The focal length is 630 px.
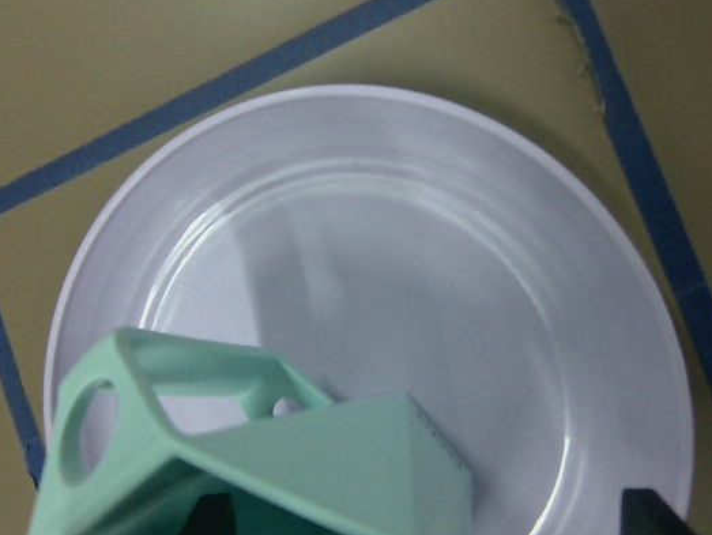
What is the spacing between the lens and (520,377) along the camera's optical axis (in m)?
0.192

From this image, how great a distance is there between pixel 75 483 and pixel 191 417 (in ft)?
0.335

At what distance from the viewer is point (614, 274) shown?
171 millimetres

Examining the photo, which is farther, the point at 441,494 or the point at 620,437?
the point at 620,437

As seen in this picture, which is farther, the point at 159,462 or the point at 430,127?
the point at 430,127

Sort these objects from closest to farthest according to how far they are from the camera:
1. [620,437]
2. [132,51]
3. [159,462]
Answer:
[159,462], [620,437], [132,51]

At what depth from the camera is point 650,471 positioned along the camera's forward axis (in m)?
0.171

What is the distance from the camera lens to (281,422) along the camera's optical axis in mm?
131

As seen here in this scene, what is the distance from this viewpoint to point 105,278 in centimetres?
21.7

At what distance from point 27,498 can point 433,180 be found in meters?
0.201

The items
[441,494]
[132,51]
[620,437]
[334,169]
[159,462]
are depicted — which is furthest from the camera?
[132,51]

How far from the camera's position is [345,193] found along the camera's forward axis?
0.676 feet

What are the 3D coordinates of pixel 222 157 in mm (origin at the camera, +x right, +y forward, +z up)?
(-43, 207, 36)

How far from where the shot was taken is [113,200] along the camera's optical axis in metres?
0.208

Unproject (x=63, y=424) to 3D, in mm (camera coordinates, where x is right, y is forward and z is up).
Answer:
(-61, 133, -33)

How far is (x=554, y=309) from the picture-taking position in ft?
0.609

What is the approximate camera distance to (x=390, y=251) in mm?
204

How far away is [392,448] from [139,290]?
11.9cm

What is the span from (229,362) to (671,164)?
5.56 inches

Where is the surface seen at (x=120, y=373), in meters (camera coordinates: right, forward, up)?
(-0.046, 0.126, -0.021)

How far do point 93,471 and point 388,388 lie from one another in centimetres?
10.4

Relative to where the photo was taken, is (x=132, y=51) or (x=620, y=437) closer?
(x=620, y=437)

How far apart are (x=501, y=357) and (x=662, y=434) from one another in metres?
0.049
